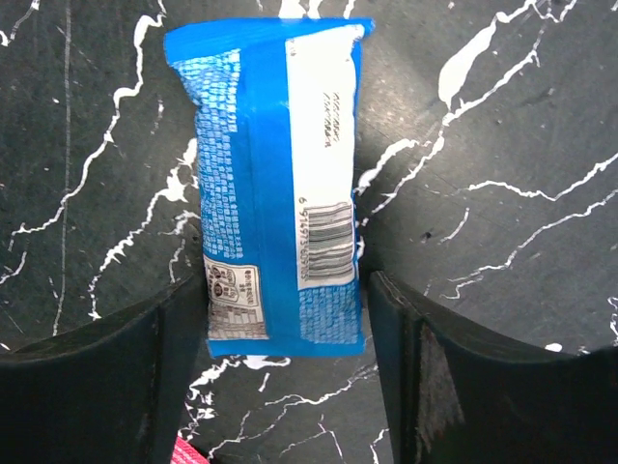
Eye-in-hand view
What's the depth of the blue packet seen at (275, 185) in this frame?
117mm
how about the spot at (5, 224), is it farther than 80mm from the camera
Yes
Please report the distance between the lens and the spot at (99, 101).
131mm
Which is nearest the camera out of the spot at (224, 397) and the spot at (107, 61)?
The spot at (107, 61)
Work out how far the spot at (587, 438) is from the camera's viewpoint.
43mm
distance from camera to the spot at (334, 163)?
116mm
How far is the spot at (182, 151) from where the picture was taken?
137mm
